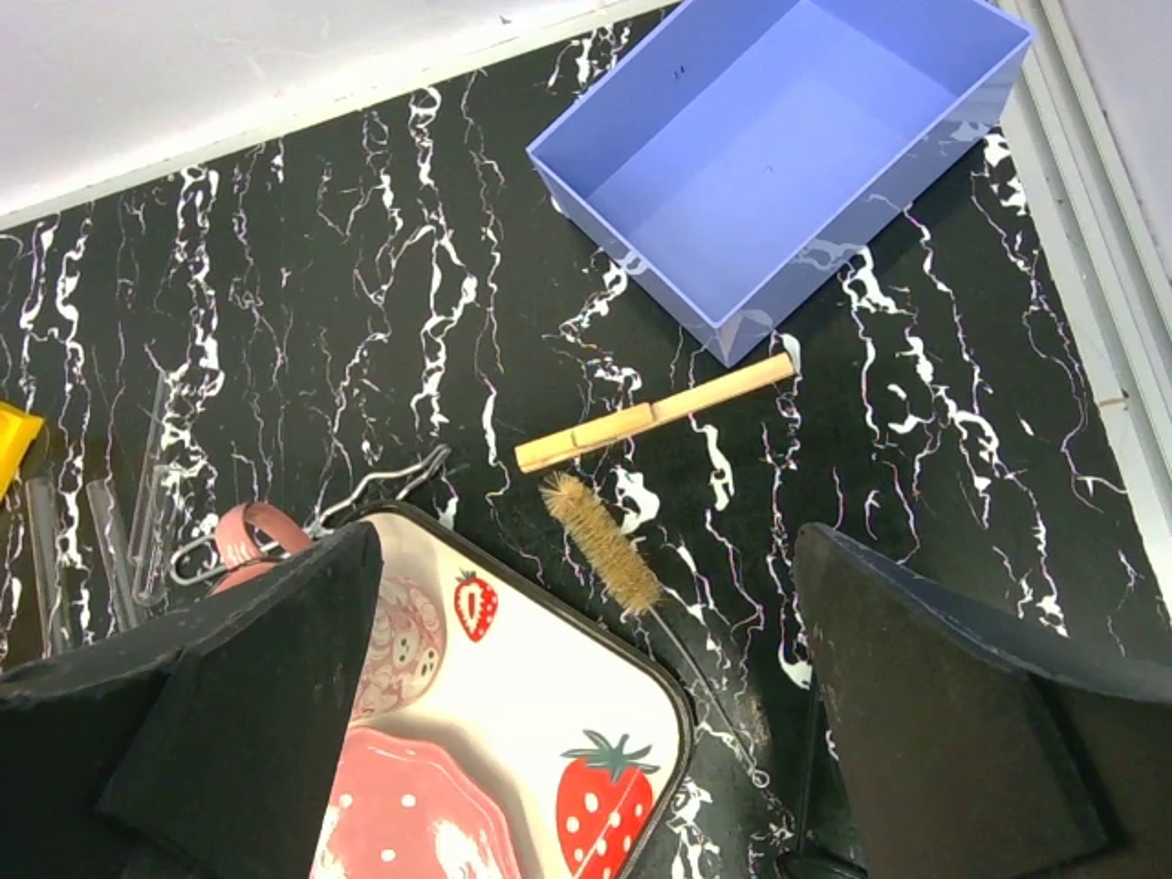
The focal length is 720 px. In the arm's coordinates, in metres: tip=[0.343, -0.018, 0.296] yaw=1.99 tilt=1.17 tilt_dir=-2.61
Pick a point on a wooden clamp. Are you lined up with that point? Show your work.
Wooden clamp: pixel (651, 418)
Where the gripper would land if lowered vertically: (723, 614)
Offset right in the picture ~ -0.034 m
Offset up in the picture ~ 0.116 m
Picture right, in the arm's axes = (cos(yaw), sin(yaw)) = (cos(1.99), sin(1.99)) = (-0.407, 0.913)
Picture up, in the arm's axes = (-sin(yaw), cos(yaw)) = (-0.913, -0.407)
Move = offset right * picture right + offset up * picture up = -0.034 * (-0.407, 0.913) + 0.116 * (-0.913, -0.407) = (-0.092, -0.078) m
Goal = tip + move = (0.343, -0.018) + (-0.092, -0.078) = (0.251, -0.096) m
Length of the move = sqrt((-0.092)**2 + (-0.078)**2) = 0.121 m
Lined up (within 0.02 m)? 0.121 >= 0.02, so no
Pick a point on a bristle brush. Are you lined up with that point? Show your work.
Bristle brush: pixel (601, 541)
Where the gripper would land if lowered vertically: (723, 614)
Offset right in the picture ~ -0.066 m
Offset up in the picture ~ 0.044 m
Picture right, in the arm's axes = (cos(yaw), sin(yaw)) = (cos(1.99), sin(1.99)) = (-0.407, 0.913)
Picture up, in the arm's axes = (-sin(yaw), cos(yaw)) = (-0.913, -0.407)
Move = offset right * picture right + offset up * picture up = -0.066 * (-0.407, 0.913) + 0.044 * (-0.913, -0.407) = (-0.013, -0.078) m
Goal = tip + move = (0.343, -0.018) + (-0.013, -0.078) = (0.330, -0.096) m
Length of the move = sqrt((-0.013)**2 + (-0.078)**2) = 0.079 m
Lined up (within 0.02 m)? 0.079 >= 0.02, so no
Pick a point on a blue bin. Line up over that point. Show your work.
Blue bin: pixel (773, 184)
Where the gripper would land if lowered vertically: (723, 614)
Offset right in the picture ~ 0.050 m
Offset up in the picture ~ 0.268 m
Picture right, in the arm's axes = (cos(yaw), sin(yaw)) = (cos(1.99), sin(1.99)) = (-0.407, 0.913)
Picture up, in the arm's axes = (-sin(yaw), cos(yaw)) = (-0.913, -0.407)
Move = offset right * picture right + offset up * picture up = 0.050 * (-0.407, 0.913) + 0.268 * (-0.913, -0.407) = (-0.265, -0.063) m
Goal = tip + move = (0.343, -0.018) + (-0.265, -0.063) = (0.078, -0.081) m
Length of the move = sqrt((-0.265)**2 + (-0.063)**2) = 0.272 m
Lined up to begin with (within 0.02 m)? 0.272 >= 0.02, so no
